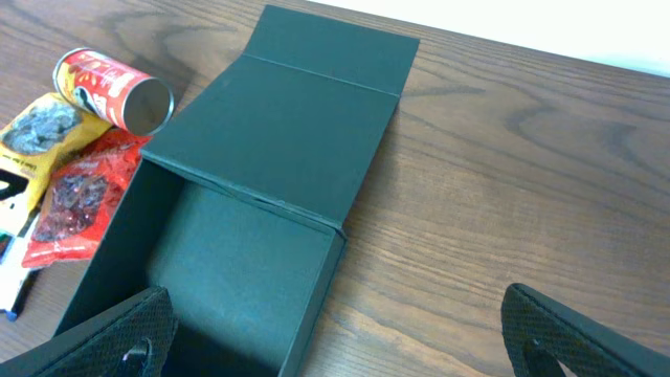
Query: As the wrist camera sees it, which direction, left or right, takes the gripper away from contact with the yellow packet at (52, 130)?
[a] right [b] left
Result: [a] right
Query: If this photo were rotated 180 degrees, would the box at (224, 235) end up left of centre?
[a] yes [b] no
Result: [b] no
